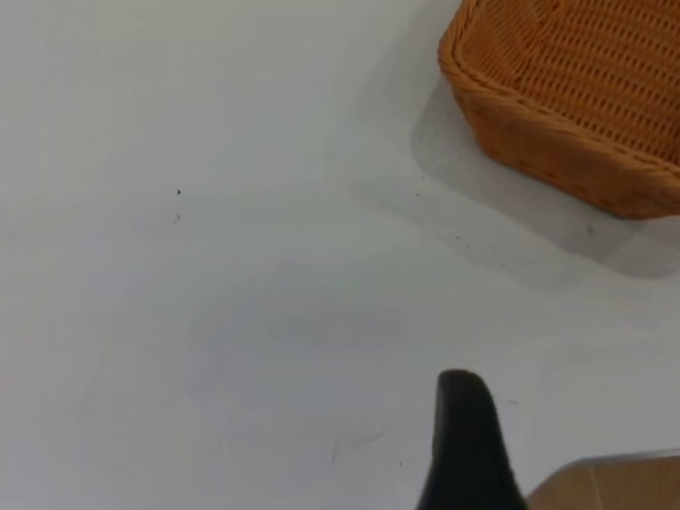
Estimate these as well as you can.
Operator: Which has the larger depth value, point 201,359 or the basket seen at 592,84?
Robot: The basket seen at 592,84
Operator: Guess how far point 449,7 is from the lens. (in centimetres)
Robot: ~57.1 centimetres
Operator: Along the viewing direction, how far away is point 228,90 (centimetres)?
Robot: ~53.7 centimetres
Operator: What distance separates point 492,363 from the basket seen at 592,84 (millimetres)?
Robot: ~219 millimetres
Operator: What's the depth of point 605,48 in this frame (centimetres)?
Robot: ~53.0 centimetres
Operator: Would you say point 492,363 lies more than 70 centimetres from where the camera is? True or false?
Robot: False
